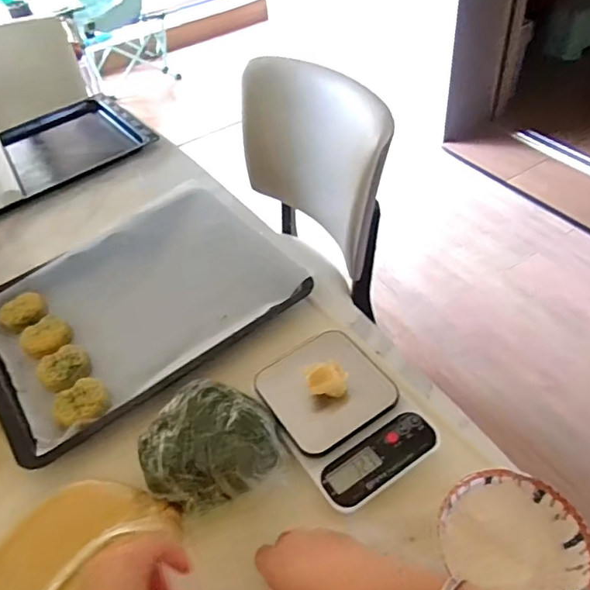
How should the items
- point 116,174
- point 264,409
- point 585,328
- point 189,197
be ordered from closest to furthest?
point 264,409 → point 189,197 → point 116,174 → point 585,328

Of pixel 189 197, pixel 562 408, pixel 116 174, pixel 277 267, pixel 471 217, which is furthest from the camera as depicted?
pixel 471 217

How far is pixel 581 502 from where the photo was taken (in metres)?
1.193

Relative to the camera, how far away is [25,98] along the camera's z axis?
1422 millimetres

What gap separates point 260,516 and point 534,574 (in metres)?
0.231

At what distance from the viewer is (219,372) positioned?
591 millimetres

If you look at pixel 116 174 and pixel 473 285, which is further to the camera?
pixel 473 285

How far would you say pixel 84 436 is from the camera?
0.570 meters

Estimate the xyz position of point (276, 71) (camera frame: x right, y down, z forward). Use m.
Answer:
(-0.036, -0.430, 0.992)

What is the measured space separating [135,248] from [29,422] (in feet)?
0.893

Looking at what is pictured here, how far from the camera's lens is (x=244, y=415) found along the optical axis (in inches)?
19.43

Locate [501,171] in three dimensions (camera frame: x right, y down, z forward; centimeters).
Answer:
(88.2, -52.7, 221.3)

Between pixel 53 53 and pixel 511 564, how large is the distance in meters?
1.558

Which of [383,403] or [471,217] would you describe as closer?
[383,403]

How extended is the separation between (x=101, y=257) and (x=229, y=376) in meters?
0.282

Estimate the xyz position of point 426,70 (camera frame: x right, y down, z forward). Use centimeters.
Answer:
(53.3, -91.4, 209.9)

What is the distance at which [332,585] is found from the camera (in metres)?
0.370

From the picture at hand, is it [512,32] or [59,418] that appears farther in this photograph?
[512,32]

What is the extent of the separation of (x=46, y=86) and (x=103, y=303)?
103.2 cm

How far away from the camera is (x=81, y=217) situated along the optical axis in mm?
897

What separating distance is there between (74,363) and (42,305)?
0.131 metres

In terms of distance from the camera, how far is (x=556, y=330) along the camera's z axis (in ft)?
4.843

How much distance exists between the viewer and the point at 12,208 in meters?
0.924
